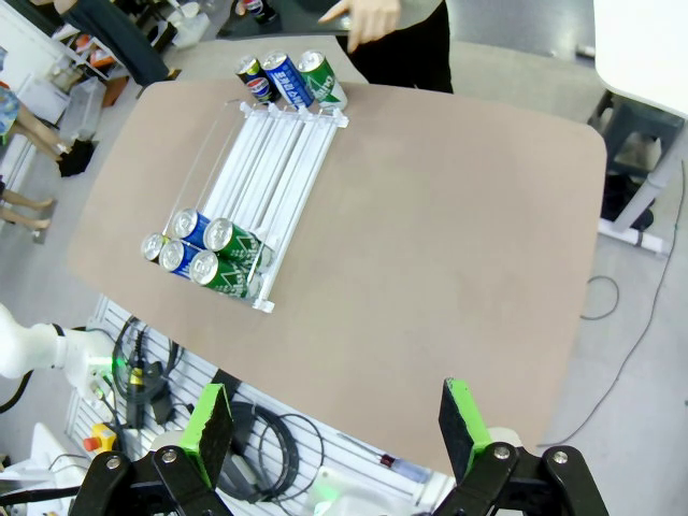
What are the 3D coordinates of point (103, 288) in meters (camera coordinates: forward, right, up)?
(0.813, -0.577, -0.052)

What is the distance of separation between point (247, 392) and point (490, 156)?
25.55 inches

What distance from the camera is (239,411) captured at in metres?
0.760

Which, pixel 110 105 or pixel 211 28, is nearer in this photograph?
pixel 211 28

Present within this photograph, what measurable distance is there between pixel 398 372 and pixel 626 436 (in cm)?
122.0

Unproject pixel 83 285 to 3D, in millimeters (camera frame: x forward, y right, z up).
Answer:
(2147, -1698, -122)

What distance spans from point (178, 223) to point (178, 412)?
0.499m

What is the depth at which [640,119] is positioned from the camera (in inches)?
38.06

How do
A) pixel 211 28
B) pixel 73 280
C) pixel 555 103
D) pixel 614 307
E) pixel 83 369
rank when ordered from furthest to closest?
pixel 211 28
pixel 73 280
pixel 555 103
pixel 614 307
pixel 83 369

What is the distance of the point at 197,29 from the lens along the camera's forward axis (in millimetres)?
2391

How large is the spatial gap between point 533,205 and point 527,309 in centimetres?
15.9

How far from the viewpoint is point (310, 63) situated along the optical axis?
59.6 centimetres

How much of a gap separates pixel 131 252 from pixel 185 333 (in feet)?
0.887

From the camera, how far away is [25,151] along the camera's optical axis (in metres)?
2.892

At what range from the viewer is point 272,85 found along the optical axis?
728 millimetres

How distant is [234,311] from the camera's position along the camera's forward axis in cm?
66.9

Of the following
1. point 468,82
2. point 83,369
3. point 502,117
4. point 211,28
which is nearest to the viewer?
point 502,117

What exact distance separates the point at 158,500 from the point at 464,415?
9.4 centimetres

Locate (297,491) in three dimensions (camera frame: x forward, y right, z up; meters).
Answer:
(0.684, -0.094, -0.446)

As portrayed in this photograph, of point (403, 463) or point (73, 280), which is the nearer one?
point (403, 463)

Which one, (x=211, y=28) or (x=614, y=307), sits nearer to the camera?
(x=614, y=307)

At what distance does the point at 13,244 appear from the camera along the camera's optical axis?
276.8cm

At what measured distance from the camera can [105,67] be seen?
2641mm
